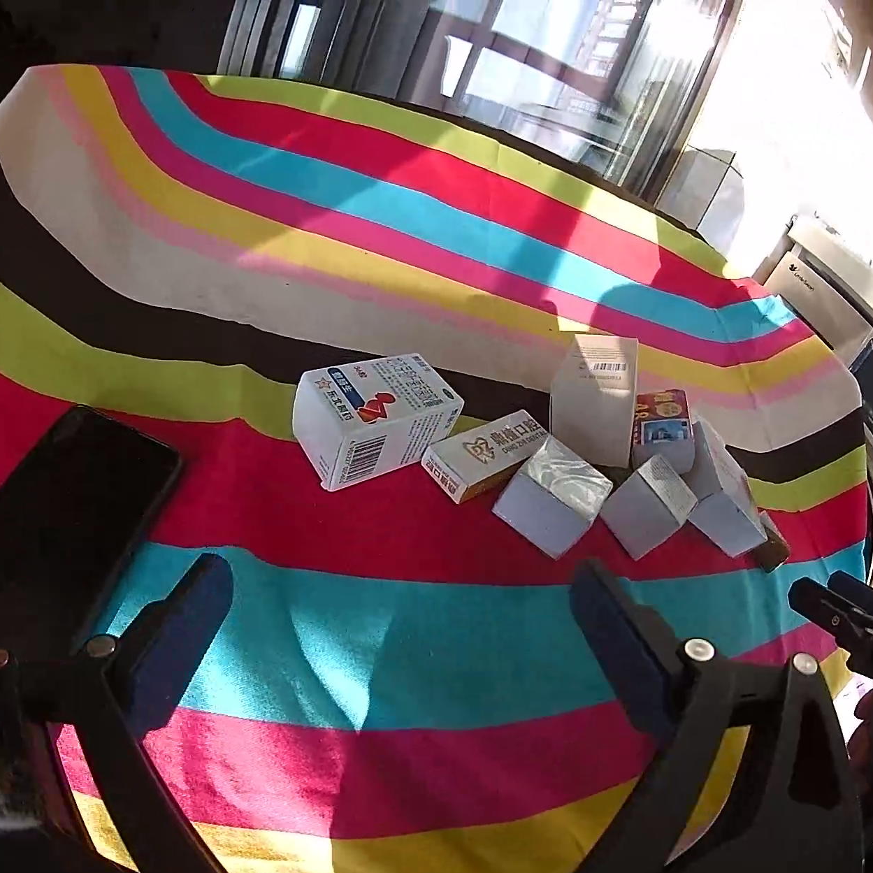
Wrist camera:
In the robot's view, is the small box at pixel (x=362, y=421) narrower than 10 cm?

yes

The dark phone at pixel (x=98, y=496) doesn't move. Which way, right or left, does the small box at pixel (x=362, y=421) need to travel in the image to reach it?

left

